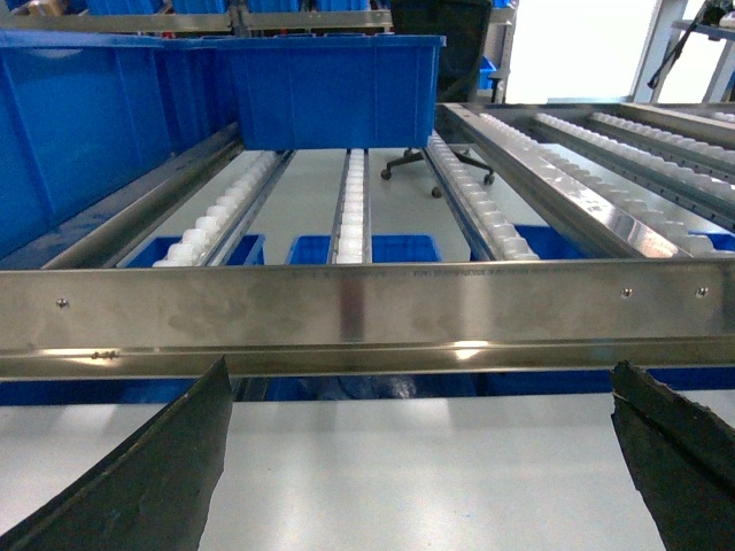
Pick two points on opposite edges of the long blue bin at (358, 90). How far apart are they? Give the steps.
True size ≈ 31.6 cm
Edges: (237, 94), (435, 89)
Size in pixels = √((435 - 237)² + (94 - 89)²) = 198 px
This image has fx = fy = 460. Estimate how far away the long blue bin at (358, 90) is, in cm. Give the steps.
Distance = focal length × true size / size in pixels = 460 × 31.6 / 198 = 73.4 cm
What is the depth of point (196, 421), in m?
0.086
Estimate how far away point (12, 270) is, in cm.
30.7
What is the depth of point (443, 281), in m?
0.317
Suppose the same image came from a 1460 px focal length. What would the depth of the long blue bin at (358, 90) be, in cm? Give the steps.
Distance = focal length × true size / size in pixels = 1460 × 31.6 / 198 = 233.0 cm
